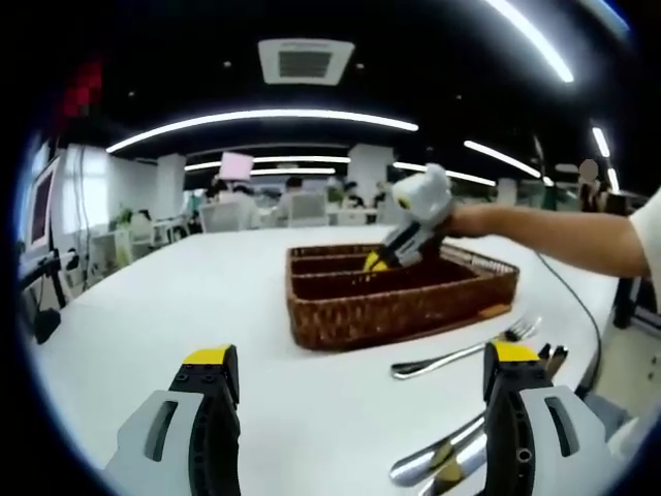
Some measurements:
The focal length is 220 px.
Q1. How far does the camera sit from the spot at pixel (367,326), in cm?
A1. 20.8 centimeters, roughly.

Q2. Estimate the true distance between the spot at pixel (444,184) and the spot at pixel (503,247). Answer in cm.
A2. My estimate is 63.8 centimeters.

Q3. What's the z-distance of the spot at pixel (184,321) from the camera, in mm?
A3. It's roughly 215 millimeters from the lens.

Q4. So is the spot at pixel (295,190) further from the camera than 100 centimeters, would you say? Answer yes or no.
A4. Yes.

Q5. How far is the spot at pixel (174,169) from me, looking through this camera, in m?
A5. About 3.317 meters from the camera.

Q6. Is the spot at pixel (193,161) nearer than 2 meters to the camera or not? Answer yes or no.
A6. No.

